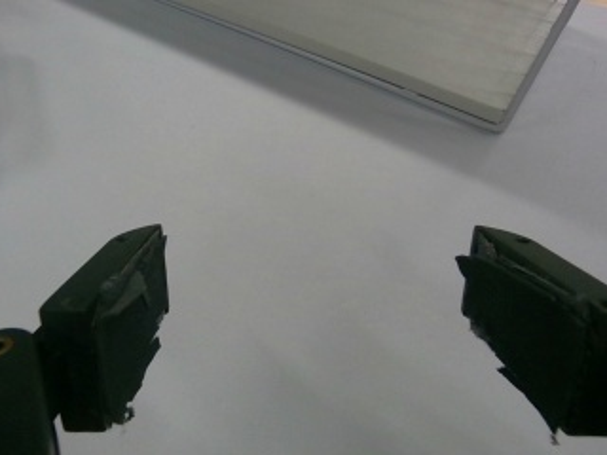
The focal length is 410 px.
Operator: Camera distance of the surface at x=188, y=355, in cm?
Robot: 16.3 cm
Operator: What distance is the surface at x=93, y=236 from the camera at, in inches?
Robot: 7.6 in
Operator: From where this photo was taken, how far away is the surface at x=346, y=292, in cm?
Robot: 18.4 cm
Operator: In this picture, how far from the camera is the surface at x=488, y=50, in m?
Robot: 0.278 m
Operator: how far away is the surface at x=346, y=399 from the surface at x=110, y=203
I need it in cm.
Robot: 14.7 cm
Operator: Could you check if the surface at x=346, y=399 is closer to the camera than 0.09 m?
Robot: no
